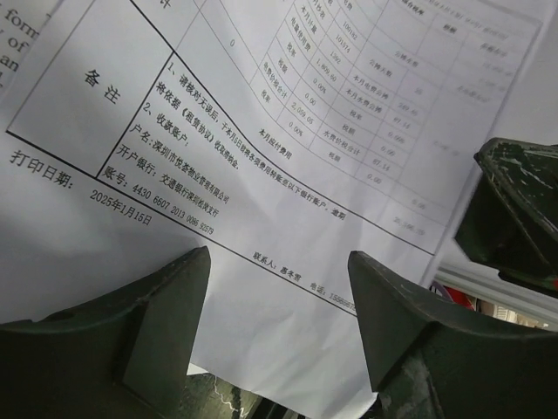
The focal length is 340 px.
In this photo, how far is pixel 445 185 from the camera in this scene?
0.187 metres

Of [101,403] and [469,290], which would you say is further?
[469,290]

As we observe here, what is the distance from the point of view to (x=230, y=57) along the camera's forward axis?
0.129 meters

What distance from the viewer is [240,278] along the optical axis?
170mm

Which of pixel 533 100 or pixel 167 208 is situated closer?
pixel 167 208

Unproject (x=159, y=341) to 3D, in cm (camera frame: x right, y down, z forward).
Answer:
(-3.4, 3.6, 9.5)

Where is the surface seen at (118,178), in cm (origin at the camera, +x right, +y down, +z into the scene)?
(-5.0, -1.1, 10.5)

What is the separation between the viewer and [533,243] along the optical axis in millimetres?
159

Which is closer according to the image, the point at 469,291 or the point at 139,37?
the point at 139,37

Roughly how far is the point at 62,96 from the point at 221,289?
0.355 feet

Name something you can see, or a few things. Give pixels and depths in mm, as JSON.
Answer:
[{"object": "printed sheet", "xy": [261, 131], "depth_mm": 160}]

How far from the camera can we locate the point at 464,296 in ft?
2.110

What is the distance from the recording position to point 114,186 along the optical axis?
0.104m

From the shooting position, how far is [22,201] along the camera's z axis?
3.31 inches

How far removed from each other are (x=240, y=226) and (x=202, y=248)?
2.5cm

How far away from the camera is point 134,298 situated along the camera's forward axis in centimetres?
8.7

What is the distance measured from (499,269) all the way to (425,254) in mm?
49
